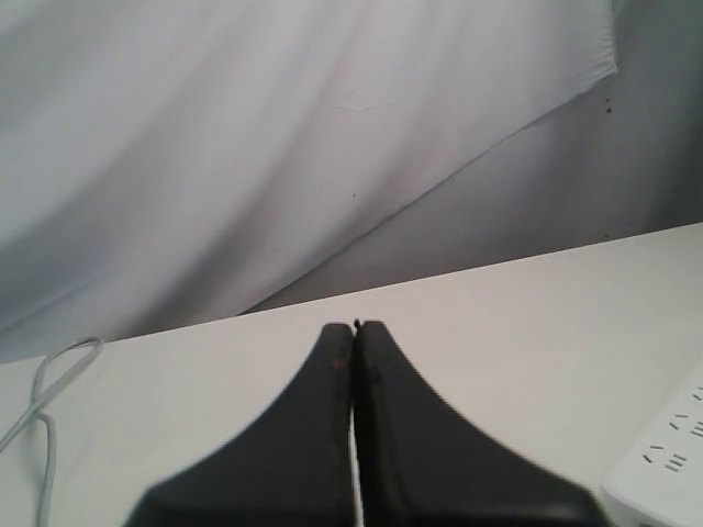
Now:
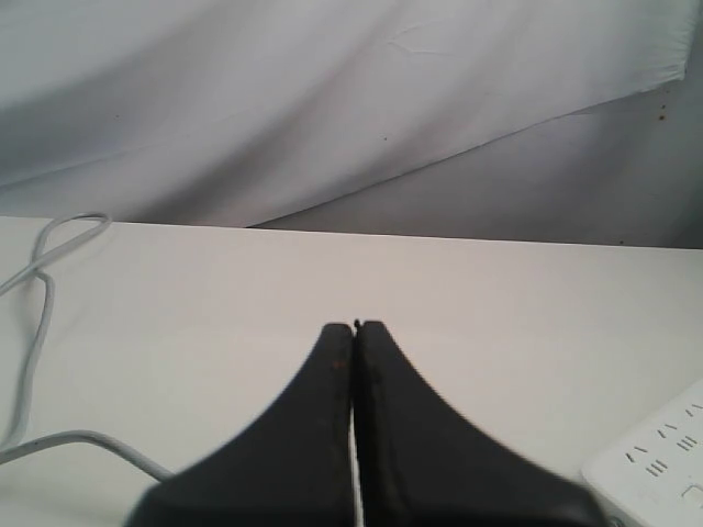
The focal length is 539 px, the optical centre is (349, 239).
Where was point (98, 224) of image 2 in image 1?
[91, 349]
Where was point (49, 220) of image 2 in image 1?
[44, 357]
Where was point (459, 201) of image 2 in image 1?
[440, 236]
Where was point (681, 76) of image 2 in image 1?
[614, 70]
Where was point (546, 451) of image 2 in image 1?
[567, 472]
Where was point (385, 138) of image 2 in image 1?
[353, 195]
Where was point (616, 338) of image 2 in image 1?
[615, 337]
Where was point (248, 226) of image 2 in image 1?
[241, 313]
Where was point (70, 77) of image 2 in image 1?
[41, 214]
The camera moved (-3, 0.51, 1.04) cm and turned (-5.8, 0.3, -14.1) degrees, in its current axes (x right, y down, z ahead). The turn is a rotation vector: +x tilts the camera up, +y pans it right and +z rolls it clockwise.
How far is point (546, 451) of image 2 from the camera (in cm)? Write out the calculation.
Match in image 1: (567, 472)
Lens distortion: small
Without the rotation = (567, 472) rotated by (5.8, -0.3, 14.1) degrees = (501, 453)
Disparity in x = 501 - 546 = -45 px
Pixels from centre = 501 - 349 = 152 px
Depth = (focal length * move right - pixels from centre * move ahead) / disparity = (539 * (-3) - 152 * 1.04) / (-45) = (-1617 - 158.08) / (-45) = -1775.08 / (-45) = 39.4 cm
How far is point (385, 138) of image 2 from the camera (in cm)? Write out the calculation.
Match in image 1: (353, 195)
Lens distortion: small
Without the rotation = (353, 195) rotated by (5.8, -0.3, 14.1) degrees = (368, 142)
Disparity in x = 368 - 385 = -17 px
Pixels from centre = 368 - 349 = 19 px
Depth = (focal length * move right - pixels from centre * move ahead) / disparity = (539 * (-3) - 19 * 1.04) / (-17) = (-1617 - 19.76) / (-17) = -1636.76 / (-17) = 96.3 cm
